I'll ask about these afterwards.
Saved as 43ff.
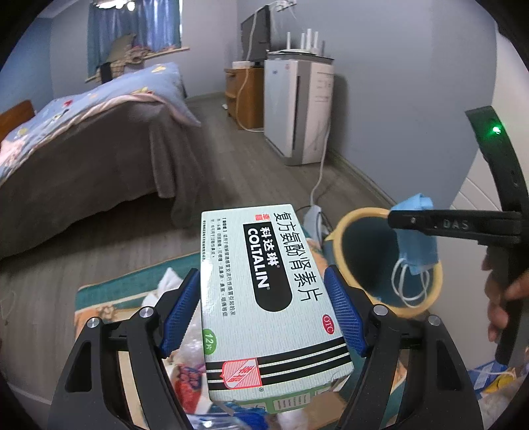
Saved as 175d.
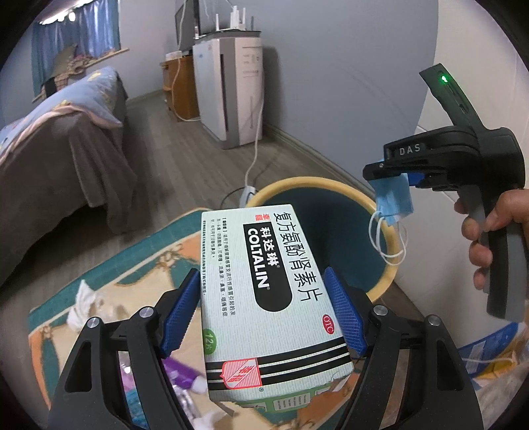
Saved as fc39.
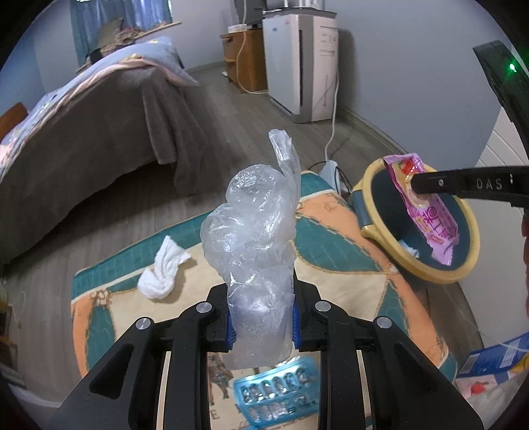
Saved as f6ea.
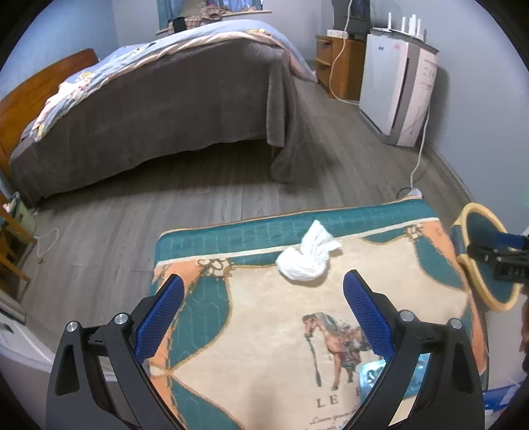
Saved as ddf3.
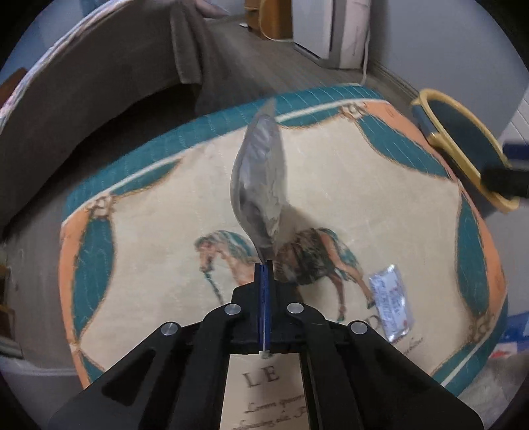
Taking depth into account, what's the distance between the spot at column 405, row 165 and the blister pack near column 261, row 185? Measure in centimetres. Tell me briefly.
Best guess: 18.7 cm.
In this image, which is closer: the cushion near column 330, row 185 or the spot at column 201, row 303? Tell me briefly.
the spot at column 201, row 303
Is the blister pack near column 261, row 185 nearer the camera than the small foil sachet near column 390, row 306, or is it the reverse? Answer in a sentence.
I'd say the blister pack.
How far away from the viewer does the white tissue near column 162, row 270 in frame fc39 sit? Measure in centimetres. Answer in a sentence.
It's roughly 24.6 cm from the lens.
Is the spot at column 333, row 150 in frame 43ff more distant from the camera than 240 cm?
No
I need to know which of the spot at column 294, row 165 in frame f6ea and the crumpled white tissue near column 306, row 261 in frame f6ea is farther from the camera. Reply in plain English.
The spot at column 294, row 165 in frame f6ea, I'd say.
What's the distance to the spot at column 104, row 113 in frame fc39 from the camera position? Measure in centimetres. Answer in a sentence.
It's roughly 40.6 cm from the lens.
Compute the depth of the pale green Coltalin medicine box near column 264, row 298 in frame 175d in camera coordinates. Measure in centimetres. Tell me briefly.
10.2 cm, roughly.
